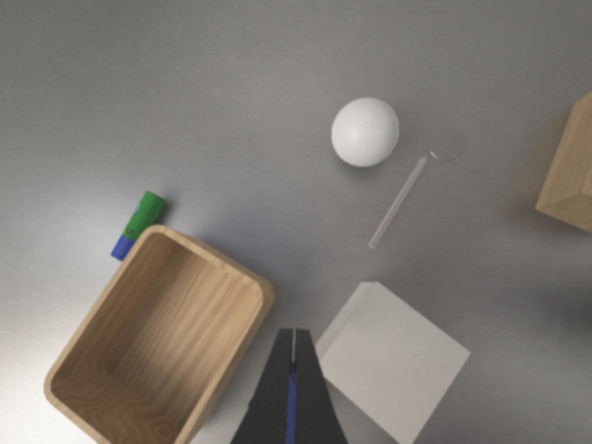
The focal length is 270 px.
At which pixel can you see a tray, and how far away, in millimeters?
[158, 342], 177 millimeters

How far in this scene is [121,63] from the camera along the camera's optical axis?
234 mm

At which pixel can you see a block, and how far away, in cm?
[389,360], 12.2 cm

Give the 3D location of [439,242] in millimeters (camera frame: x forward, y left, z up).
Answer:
(180, -96, -13)

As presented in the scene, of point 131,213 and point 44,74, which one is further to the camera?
point 44,74

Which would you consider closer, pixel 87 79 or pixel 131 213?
pixel 131 213

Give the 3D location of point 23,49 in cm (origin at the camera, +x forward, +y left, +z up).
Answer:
(24.6, 24.8, 15.7)

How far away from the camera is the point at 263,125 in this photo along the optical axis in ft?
0.688

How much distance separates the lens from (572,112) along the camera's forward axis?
190 mm

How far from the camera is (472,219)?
7.16 inches

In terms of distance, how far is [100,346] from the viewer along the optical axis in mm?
165

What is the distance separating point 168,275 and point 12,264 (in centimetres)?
12.3

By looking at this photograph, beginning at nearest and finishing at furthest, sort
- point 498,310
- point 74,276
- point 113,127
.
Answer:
point 498,310, point 74,276, point 113,127

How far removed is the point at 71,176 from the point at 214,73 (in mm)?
140

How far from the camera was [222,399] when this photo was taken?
16.9cm

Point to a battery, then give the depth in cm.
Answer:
(138, 223), 18.5 cm

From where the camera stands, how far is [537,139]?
19.0 centimetres

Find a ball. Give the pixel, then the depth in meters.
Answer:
(364, 132), 0.158 meters

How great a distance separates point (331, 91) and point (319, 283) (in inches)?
5.78

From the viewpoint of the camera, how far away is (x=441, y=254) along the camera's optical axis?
17.8 cm
